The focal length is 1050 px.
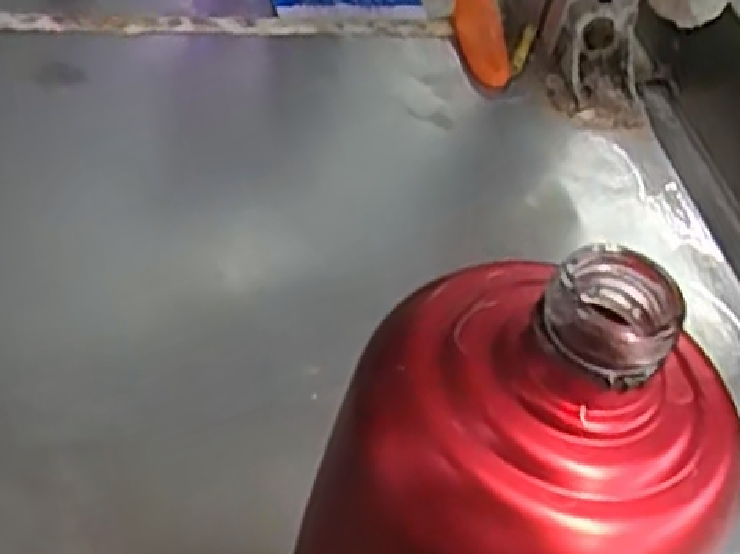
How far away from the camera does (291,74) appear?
0.557 meters

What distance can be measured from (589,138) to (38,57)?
281 mm

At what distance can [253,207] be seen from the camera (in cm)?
55.5

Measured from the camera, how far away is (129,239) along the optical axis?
548mm

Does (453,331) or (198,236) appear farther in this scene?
(198,236)

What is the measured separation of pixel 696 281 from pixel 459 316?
325 mm

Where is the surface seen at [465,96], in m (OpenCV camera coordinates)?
(0.049, -0.093, 0.548)

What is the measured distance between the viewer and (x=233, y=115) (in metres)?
0.549

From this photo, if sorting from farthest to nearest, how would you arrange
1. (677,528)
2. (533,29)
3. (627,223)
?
(533,29)
(627,223)
(677,528)

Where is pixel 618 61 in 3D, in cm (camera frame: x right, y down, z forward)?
(13.2, -11.5, 57.6)

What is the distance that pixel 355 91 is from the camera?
1.804 ft

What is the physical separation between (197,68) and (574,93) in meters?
0.198

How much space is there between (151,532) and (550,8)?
35.7 centimetres

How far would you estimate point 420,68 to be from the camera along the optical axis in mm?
560

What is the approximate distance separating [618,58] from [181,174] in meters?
0.241

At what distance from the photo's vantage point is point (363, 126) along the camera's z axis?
54.6cm

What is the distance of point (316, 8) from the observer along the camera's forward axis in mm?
578

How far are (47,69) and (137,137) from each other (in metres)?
0.055

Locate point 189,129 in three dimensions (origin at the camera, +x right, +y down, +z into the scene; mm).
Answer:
(-94, -77, 546)

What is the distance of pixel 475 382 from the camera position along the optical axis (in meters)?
0.206

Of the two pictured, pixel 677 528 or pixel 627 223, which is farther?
pixel 627 223

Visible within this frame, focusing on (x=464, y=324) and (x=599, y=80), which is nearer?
(x=464, y=324)

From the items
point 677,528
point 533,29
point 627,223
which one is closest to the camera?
point 677,528
